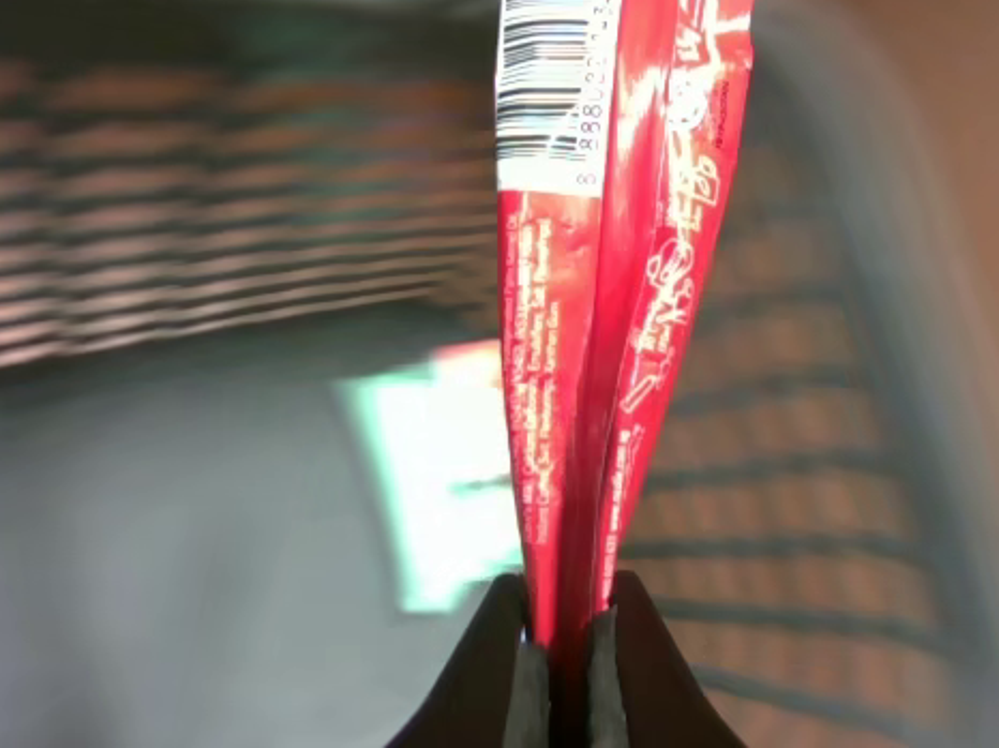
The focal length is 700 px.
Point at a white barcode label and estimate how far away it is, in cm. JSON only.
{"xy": [558, 11], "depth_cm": 8.0}
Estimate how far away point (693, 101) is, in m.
0.08
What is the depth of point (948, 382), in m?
0.26
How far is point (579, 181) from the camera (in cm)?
8.1
